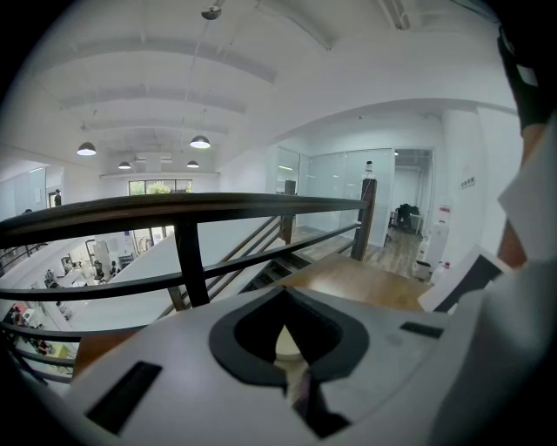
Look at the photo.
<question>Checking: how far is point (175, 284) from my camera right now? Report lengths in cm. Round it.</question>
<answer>30 centimetres</answer>
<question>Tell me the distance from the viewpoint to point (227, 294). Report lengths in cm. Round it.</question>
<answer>191 centimetres</answer>
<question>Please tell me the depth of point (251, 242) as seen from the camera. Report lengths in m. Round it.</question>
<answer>2.19 metres</answer>
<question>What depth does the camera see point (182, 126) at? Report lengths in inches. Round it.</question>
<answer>126 inches</answer>
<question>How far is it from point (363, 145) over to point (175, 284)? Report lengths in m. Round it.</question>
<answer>4.10 metres</answer>
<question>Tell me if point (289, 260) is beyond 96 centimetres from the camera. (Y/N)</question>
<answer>Y</answer>
